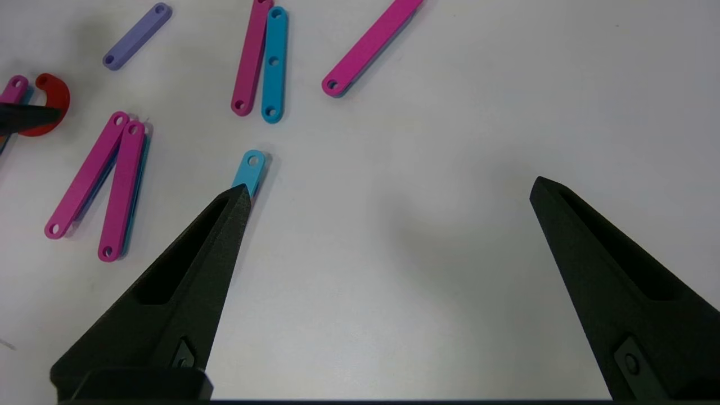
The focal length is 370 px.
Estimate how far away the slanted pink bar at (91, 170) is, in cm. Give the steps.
Real size ~ 12.8 cm
Opposite edges: (51, 238), (125, 114)
Size in the image = sqrt((125 - 51)**2 + (238 - 114)**2) = 144 px
Distance from the camera = focal length * real size / size in the image = 370 * 12.8 / 144 = 32.9 cm
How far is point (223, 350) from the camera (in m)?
0.29
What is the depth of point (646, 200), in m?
0.27
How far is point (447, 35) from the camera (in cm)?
32.5
